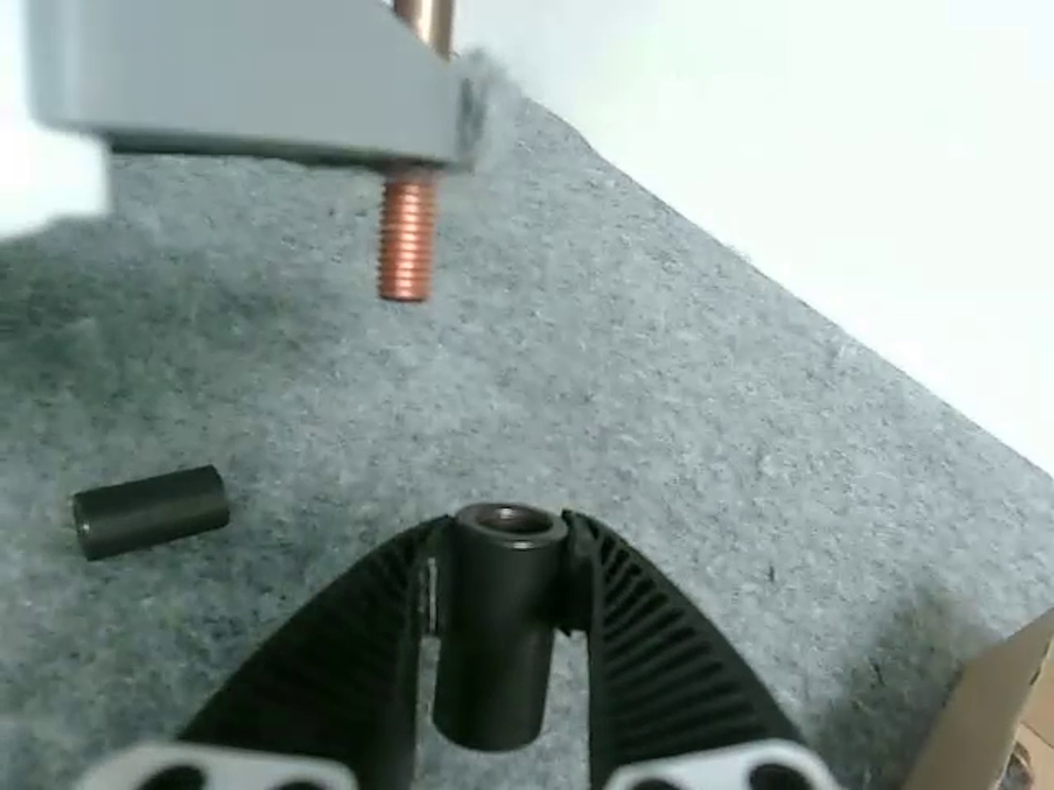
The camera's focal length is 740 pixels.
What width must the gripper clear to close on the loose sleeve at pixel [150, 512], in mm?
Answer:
17 millimetres
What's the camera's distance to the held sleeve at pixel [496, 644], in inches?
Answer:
4.5 inches
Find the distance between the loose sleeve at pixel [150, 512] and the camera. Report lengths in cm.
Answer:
18.7 centimetres
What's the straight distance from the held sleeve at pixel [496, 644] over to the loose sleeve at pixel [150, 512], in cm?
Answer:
11.6 centimetres
